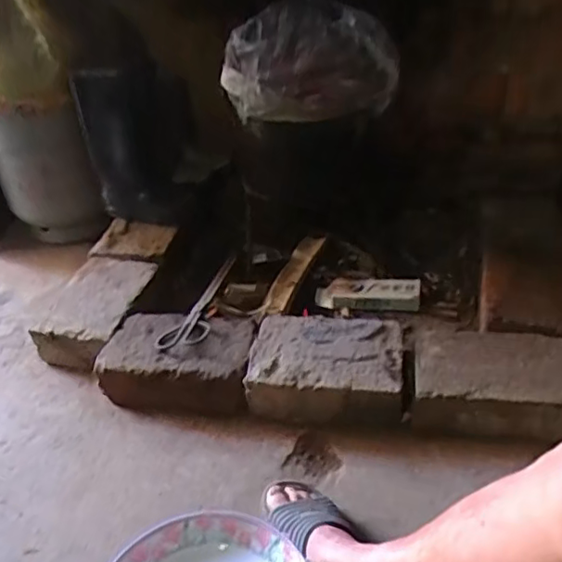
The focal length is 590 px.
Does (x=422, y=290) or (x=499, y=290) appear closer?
(x=499, y=290)

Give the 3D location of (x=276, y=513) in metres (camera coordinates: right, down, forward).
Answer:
(-0.006, 0.324, 0.822)

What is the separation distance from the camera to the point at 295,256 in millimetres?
1502

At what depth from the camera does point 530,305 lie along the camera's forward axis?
1.22 meters

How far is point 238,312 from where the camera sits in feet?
4.53

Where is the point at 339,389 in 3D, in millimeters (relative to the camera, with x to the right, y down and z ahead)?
(99, 182, 991)

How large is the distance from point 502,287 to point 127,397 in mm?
771

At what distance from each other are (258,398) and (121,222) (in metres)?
0.77

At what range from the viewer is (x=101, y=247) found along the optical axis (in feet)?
4.79

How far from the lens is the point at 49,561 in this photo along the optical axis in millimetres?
845

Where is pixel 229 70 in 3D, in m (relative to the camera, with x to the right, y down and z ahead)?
(-0.110, -0.448, 1.255)

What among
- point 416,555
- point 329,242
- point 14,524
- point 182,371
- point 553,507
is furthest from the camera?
point 329,242

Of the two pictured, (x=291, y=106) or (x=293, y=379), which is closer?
(x=293, y=379)

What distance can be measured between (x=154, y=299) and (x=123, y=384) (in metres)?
0.39

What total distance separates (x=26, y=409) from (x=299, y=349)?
54.9 centimetres

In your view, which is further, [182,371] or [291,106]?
[291,106]

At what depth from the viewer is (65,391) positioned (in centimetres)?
117.8

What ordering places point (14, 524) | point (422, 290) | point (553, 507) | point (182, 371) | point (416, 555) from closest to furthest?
point (553, 507) < point (416, 555) < point (14, 524) < point (182, 371) < point (422, 290)

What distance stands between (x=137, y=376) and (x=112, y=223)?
626 mm

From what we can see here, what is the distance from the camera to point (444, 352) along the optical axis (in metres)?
1.04

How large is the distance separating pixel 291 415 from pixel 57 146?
96.8 cm

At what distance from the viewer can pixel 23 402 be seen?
1.16m

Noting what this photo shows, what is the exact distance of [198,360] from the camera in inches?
42.43
